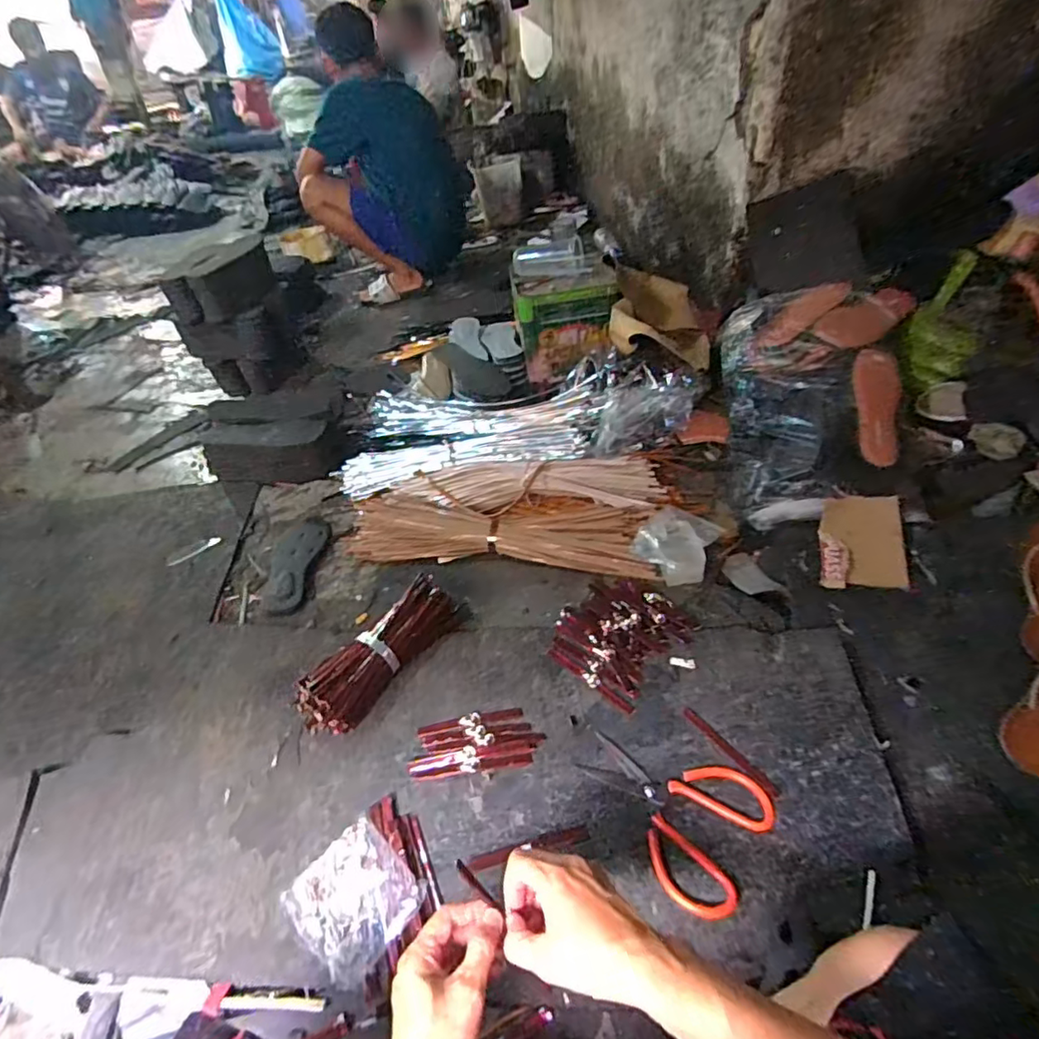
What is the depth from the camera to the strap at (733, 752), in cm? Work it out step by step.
Edge pixels: (682, 710), (778, 795)
True size across the view ≈ 15.6 cm
Size in the image = √((778 - 682)² + (795 - 710)²) = 128 px
Focal length ≈ 580 px
Depth = focal length · true size / size in the image = 580 · 15.6 / 128 = 70.7 cm
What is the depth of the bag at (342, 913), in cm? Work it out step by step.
Edge pixels: (308, 951), (401, 858)
True size across the view ≈ 14.4 cm
Size in the image = √((401 - 308)² + (951 - 858)²) = 132 px
Depth = focal length · true size / size in the image = 580 · 14.4 / 132 = 63.3 cm
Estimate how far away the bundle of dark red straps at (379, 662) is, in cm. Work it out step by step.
Edge pixels: (306, 726), (453, 598)
True size across the view ≈ 28.0 cm
Size in the image = √((453 - 306)² + (726 - 598)²) = 195 px
Depth = focal length · true size / size in the image = 580 · 28.0 / 195 = 83.3 cm
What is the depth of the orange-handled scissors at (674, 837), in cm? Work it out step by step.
Edge pixels: (594, 732), (777, 815)
True size across the view ≈ 23.4 cm
Size in the image = √((777 - 594)² + (815 - 732)²) = 201 px
Depth = focal length · true size / size in the image = 580 · 23.4 / 201 = 67.5 cm
